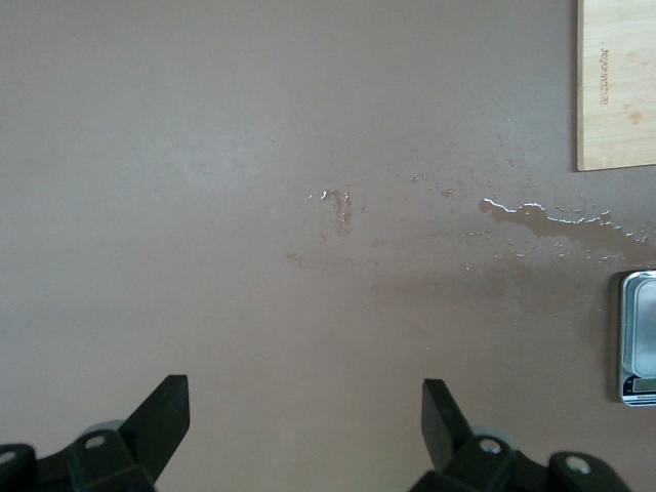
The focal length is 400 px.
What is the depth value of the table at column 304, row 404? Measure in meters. The table at column 304, row 404 sits about 0.619 m away.
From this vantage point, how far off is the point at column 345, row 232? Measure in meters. Around 0.576 m.
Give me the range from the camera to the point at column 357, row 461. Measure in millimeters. That's 631 mm.
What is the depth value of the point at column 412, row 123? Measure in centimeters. Somewhere near 54.9 cm.
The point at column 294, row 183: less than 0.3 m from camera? no
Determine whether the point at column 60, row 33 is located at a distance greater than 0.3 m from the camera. yes
